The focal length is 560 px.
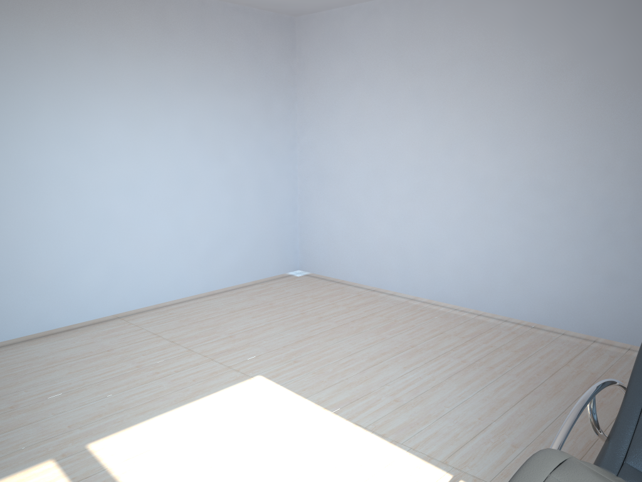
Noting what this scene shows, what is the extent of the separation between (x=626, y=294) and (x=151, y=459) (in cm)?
357

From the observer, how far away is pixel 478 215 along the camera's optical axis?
5.00 m

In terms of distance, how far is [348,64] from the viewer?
5.79m

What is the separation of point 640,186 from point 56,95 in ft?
14.9

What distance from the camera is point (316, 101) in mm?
6157

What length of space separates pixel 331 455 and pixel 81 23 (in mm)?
3877

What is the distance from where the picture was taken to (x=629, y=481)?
2028 millimetres

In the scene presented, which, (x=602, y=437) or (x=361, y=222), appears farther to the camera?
(x=361, y=222)

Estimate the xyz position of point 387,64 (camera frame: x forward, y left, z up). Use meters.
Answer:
(5.46, -0.65, 1.73)

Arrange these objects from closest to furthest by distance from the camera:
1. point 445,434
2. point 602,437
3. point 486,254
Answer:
point 602,437
point 445,434
point 486,254

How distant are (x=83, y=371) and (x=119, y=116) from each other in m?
2.21

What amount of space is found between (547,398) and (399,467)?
126 cm

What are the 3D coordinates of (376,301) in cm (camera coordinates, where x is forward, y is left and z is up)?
(556, -56, -61)

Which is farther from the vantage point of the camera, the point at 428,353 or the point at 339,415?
the point at 428,353

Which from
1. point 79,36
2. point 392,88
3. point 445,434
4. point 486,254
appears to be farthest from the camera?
point 392,88

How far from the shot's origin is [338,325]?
486 cm

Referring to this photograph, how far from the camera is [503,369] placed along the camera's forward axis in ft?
12.8

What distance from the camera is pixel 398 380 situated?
3.75 metres

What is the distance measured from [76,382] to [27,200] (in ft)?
5.18

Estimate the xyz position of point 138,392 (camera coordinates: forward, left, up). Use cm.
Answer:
(359, 117, -98)

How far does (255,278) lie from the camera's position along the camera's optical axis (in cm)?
624

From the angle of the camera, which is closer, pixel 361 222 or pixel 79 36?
pixel 79 36

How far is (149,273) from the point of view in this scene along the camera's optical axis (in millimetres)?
5259
